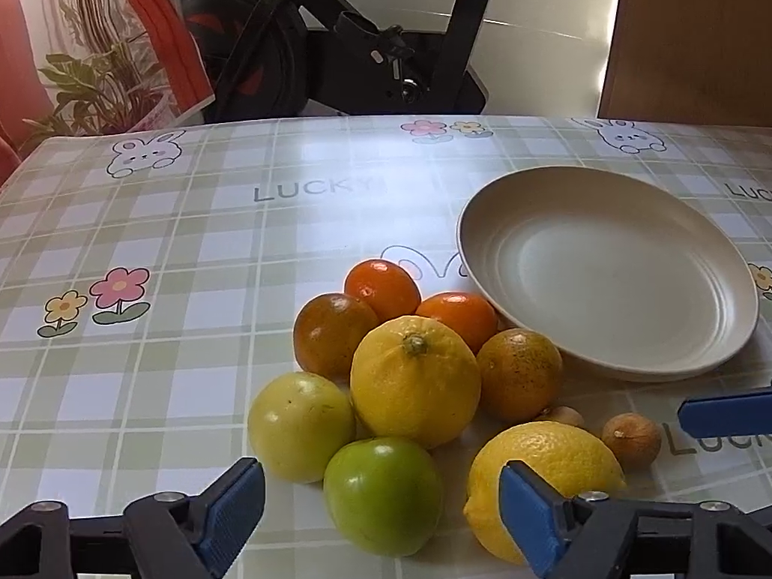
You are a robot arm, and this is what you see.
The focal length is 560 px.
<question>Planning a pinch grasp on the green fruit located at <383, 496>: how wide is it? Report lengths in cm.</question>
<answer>4.4 cm wide.</answer>
